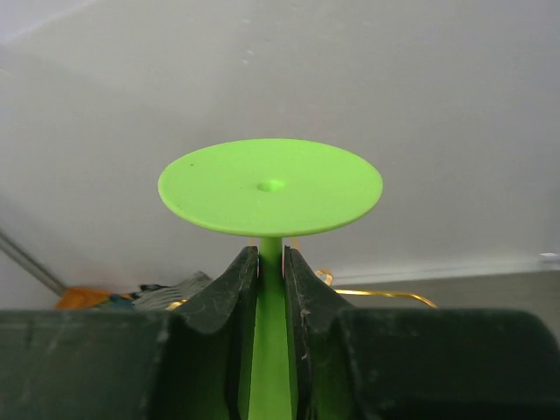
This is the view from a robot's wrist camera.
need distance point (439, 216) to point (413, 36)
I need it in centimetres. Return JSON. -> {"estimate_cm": 29.4}
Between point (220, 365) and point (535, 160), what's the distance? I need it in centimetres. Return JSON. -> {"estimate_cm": 56.7}
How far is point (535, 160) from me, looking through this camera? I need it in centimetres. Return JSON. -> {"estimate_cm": 47.2}
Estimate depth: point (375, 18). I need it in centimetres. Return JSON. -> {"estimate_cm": 39.1}
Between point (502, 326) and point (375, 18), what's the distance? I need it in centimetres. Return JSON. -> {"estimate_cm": 43.8}
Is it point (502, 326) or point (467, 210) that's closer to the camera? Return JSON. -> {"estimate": "point (502, 326)"}
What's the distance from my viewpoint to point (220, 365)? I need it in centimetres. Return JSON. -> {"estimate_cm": 5.3}
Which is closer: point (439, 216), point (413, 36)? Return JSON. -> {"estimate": "point (413, 36)"}
